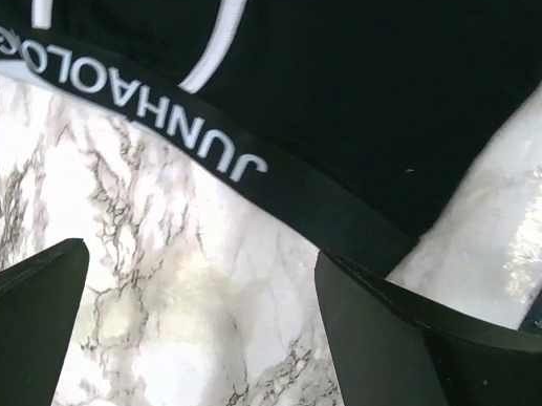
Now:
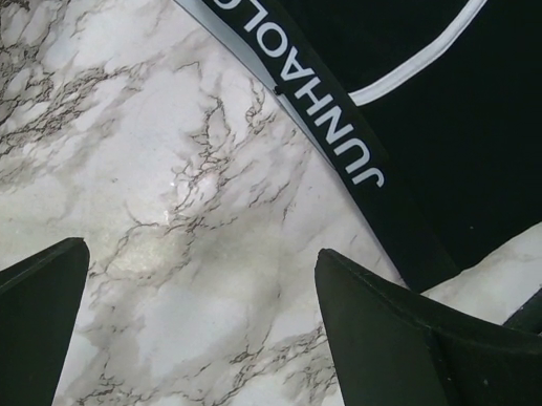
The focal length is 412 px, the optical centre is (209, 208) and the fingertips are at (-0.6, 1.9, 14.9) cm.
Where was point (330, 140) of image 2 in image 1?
[190, 143]
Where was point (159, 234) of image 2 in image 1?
[116, 297]
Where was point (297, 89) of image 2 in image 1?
[136, 108]
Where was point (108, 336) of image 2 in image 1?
[126, 399]
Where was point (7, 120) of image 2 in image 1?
out of view
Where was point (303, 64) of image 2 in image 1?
[128, 79]
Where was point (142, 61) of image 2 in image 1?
[34, 149]
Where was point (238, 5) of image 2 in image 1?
[47, 63]
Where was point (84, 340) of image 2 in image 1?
out of view
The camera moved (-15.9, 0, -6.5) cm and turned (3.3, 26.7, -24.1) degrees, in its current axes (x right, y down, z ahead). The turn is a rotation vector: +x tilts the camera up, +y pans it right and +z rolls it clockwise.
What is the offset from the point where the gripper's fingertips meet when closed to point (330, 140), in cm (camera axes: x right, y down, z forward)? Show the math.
In image 1: (190, 143)
Lens distortion: small
Without the rotation = (190, 143) rotated by (-3.3, -26.7, 24.1) degrees = (14, 114)
Parallax in x = 14 - 330 = -316 px
Pixels from centre = 14 - 209 = -195 px
Depth = (focal length * move right - pixels from centre * move ahead) / parallax = (412 * (-15.9) - (-195) * (-6.5)) / (-316) = (-6550.8 - 1267.5) / (-316) = -7818.3 / (-316) = 24.7 cm
Right of the camera = (x - centre x) * depth / focal length = (330 - 209) * 24.7 / 412 = 7.3 cm
Down from the camera = (y - centre y) * depth / focal length = (140 - 208) * 24.7 / 412 = -4.1 cm
From the fingertips = (right, down, depth) - fingertips = (7.3, -4.1, 24.7) - (-0.6, 1.9, 14.9) = (7.9, -6.0, 9.8) cm
Between the fingers? no
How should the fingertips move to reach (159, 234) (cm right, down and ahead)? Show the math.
In image 1: (116, 297)
Lens distortion: small
Without the rotation = (116, 297) rotated by (-3.3, -26.7, 24.1) degrees = (-174, 243)
Parallax in x = -174 - 159 = -333 px
Pixels from centre = -174 - 209 = -383 px
Depth = (focal length * move right - pixels from centre * move ahead) / parallax = (412 * (-15.9) - (-383) * (-6.5)) / (-333) = (-6550.8 - 2489.5) / (-333) = -9040.3 / (-333) = 27.1 cm
Right of the camera = (x - centre x) * depth / focal length = (159 - 209) * 27.1 / 412 = -3.3 cm
Down from the camera = (y - centre y) * depth / focal length = (234 - 208) * 27.1 / 412 = 1.7 cm
From the fingertips = (right, down, depth) - fingertips = (-3.3, 1.7, 27.1) - (-0.6, 1.9, 14.9) = (-2.7, -0.2, 12.2) cm
Between the fingers? no
